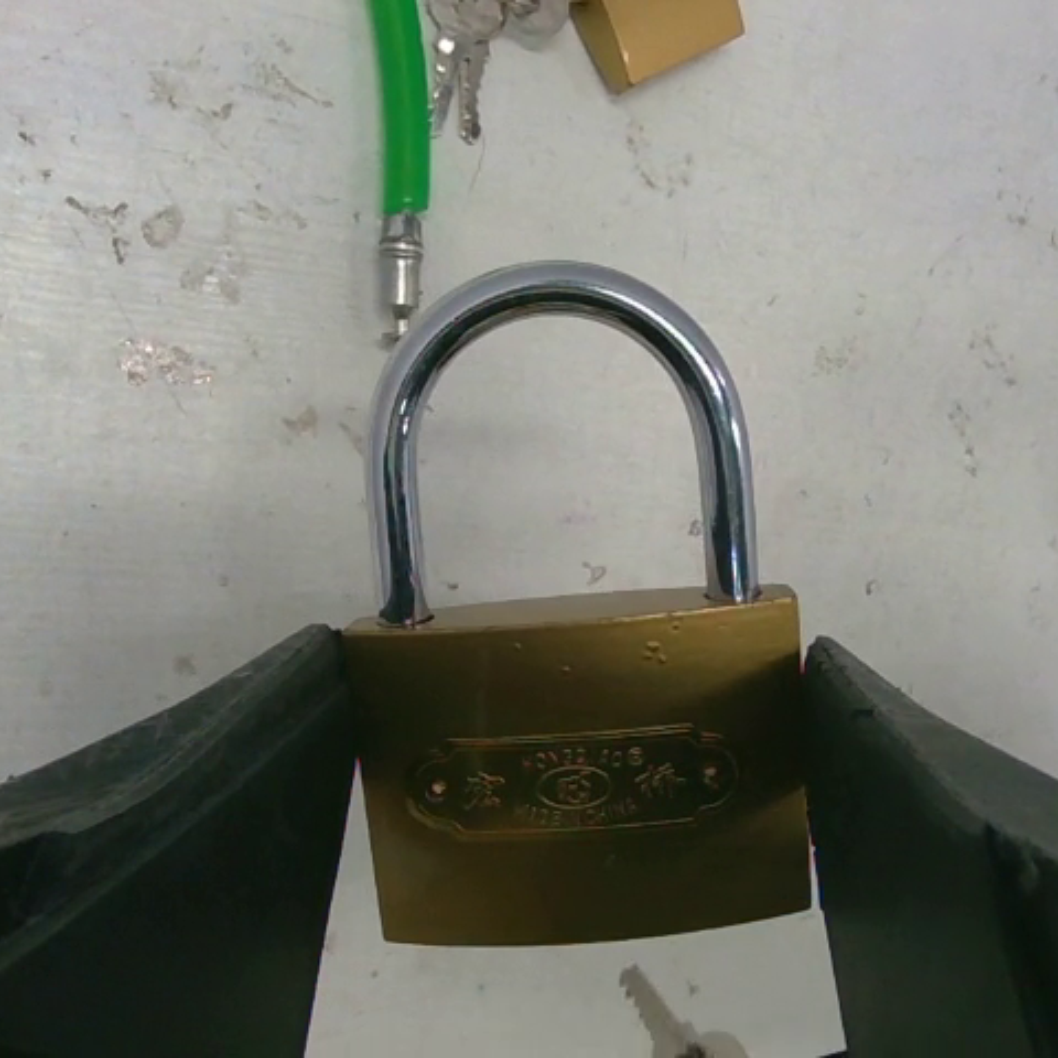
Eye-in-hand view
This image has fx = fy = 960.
Operator: Depth check: which is nearer the camera, the key at (655, 1015) or the padlock at (576, 717)?
Robot: padlock
Operator: Does the padlock at (576, 717) fit in 4.6 inches of space side to side?
Robot: Yep
Operator: Roughly how long would you say the padlock at (576, 717) is? [inches] Number only.
Robot: 3.7
Operator: If you stretched a string from the padlock at (576, 717) straight to the key at (655, 1015), how long would it be? [inches] Number only.
Robot: 9.0
